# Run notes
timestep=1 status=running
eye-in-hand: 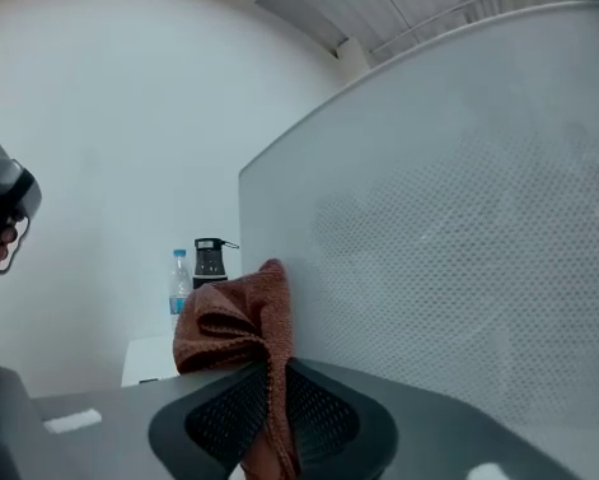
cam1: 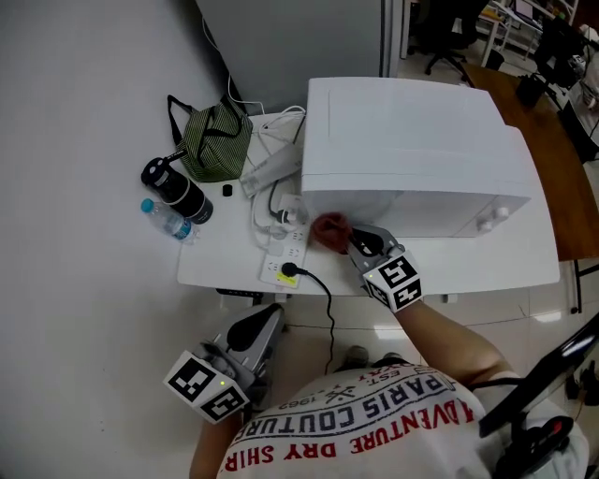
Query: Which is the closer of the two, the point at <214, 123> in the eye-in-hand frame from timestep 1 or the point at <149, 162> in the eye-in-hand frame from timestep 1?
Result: The point at <149, 162> in the eye-in-hand frame from timestep 1
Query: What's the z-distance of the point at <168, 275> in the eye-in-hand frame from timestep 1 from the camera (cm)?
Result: About 44.8 centimetres
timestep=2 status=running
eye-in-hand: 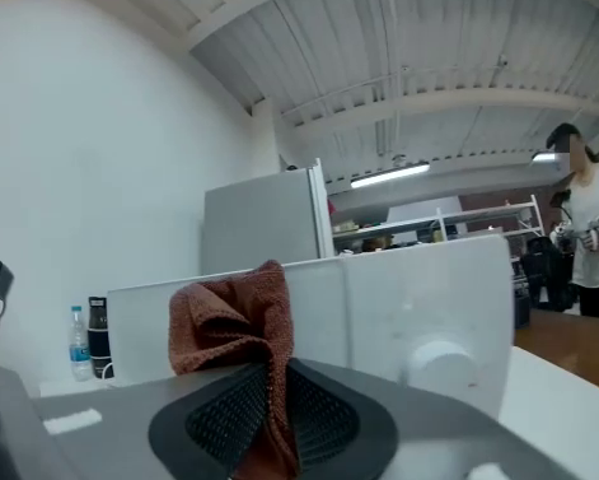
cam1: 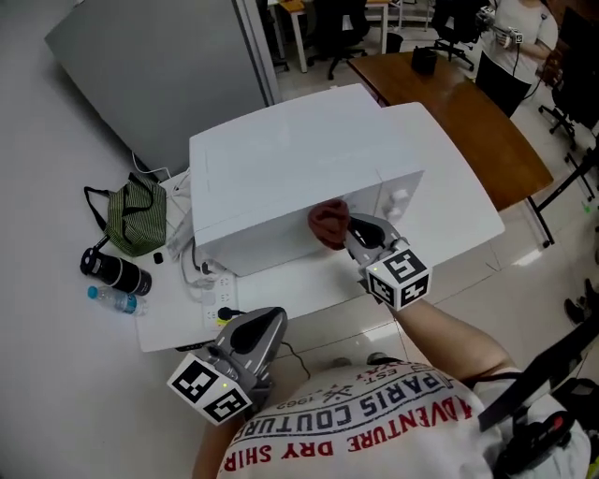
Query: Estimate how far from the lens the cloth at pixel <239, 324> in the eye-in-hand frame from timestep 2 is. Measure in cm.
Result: About 10.0 centimetres
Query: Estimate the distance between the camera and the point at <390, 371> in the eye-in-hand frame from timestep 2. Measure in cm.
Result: About 8.5 centimetres
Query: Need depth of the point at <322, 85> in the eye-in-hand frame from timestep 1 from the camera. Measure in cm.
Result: About 118.1 centimetres
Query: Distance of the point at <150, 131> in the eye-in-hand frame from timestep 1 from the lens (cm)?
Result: About 46.4 centimetres
